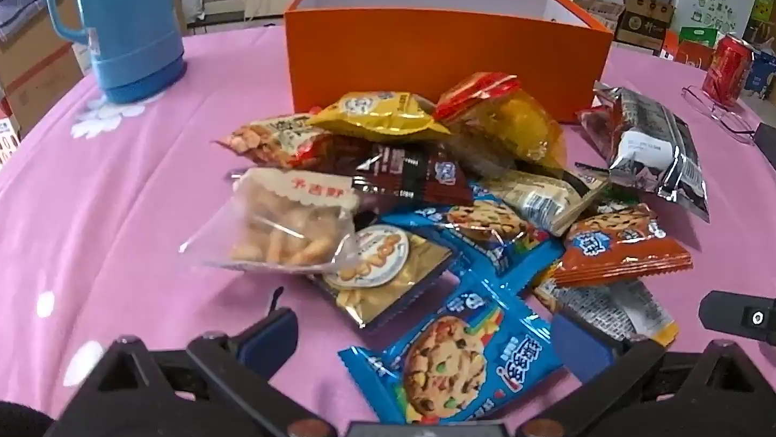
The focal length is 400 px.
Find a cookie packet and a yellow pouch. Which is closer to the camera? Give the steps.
Cookie packet: pixel (483, 350), depth ≈ 17.7 cm
Yellow pouch: pixel (378, 116), depth ≈ 24.7 cm
Comparison: 17.7 < 24.7
Answer: cookie packet
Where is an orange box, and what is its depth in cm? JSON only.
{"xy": [360, 31], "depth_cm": 29.0}
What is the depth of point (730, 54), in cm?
44.0
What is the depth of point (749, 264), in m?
0.257
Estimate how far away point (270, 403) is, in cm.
6.6
